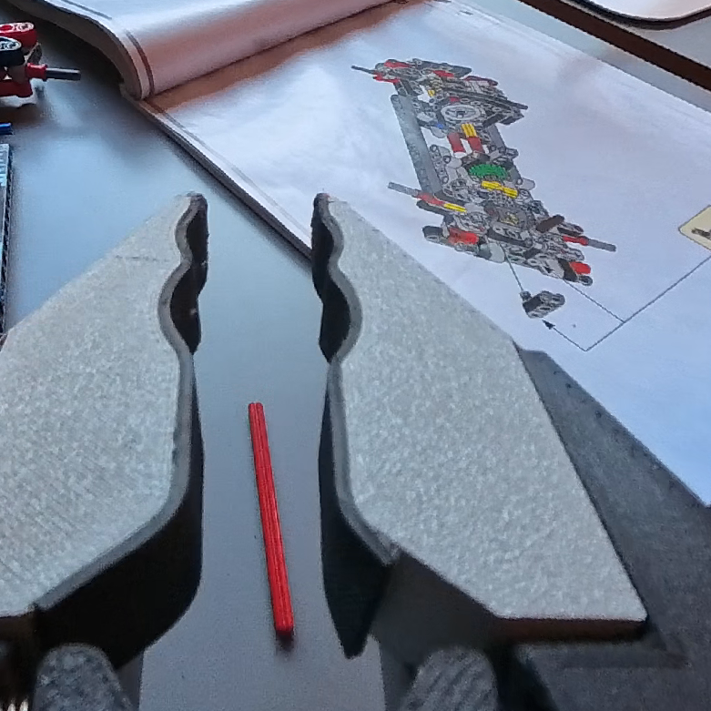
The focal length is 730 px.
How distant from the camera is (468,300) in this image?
247 mm

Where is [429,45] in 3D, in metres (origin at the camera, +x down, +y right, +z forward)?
(-0.152, 0.034, 0.348)

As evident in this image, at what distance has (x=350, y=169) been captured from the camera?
0.28 m

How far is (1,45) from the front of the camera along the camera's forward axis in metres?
0.28

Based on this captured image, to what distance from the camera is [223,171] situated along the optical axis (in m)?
0.27

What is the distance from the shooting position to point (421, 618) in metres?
0.07

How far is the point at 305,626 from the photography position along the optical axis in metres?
0.18

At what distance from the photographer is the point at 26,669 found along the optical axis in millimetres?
63

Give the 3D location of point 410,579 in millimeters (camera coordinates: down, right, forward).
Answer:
(20, 4, 72)

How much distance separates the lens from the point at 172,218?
11.9 centimetres

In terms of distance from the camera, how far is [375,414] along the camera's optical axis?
0.09m
